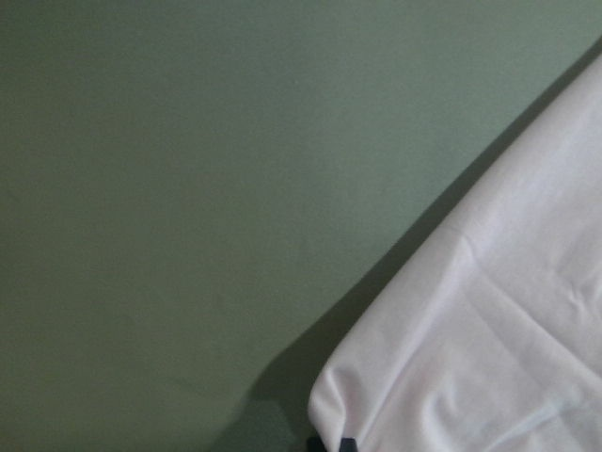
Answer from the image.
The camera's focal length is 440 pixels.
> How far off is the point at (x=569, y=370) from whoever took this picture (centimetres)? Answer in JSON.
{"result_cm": 18.3}
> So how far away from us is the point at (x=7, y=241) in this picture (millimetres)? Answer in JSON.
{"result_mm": 164}
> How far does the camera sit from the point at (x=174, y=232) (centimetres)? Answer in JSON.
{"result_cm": 17.1}
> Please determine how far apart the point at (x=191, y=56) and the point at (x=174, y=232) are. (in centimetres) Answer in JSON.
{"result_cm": 7.0}
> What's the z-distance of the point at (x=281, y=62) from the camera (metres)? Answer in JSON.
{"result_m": 0.178}
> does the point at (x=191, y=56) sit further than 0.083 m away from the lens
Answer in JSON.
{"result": true}
